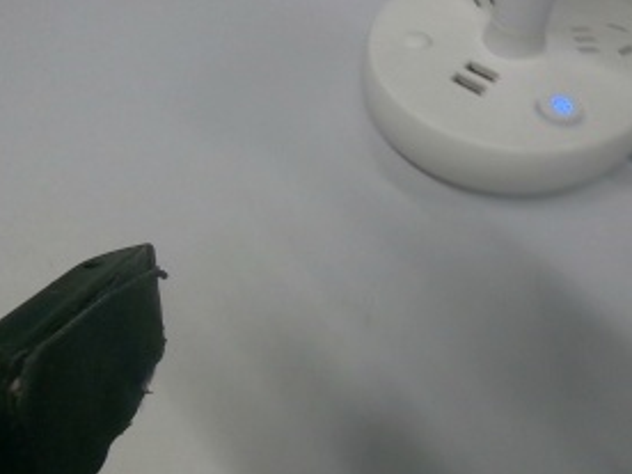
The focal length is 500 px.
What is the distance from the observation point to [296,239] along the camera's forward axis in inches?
7.36

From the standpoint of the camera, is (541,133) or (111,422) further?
(541,133)

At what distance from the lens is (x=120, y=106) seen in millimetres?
233

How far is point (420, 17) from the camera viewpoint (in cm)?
20.2

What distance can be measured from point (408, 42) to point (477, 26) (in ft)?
0.096

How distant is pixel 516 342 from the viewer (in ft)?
0.519

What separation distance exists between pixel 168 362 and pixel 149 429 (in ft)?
0.068

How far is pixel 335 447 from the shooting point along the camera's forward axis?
0.484 ft

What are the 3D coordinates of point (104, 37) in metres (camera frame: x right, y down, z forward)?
(-0.108, -0.102, 0.261)

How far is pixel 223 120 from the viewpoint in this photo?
223mm

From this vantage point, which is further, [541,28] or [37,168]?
[37,168]

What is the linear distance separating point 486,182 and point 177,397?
0.418ft

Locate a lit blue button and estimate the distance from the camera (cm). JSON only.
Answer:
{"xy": [557, 106], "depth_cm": 17.0}

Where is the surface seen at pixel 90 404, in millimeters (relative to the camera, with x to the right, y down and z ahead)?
(-30, 23, 69)

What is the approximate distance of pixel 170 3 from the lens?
0.892 feet

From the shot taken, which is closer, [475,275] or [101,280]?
[101,280]

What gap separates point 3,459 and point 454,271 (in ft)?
0.470

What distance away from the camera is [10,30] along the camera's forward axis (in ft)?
0.887
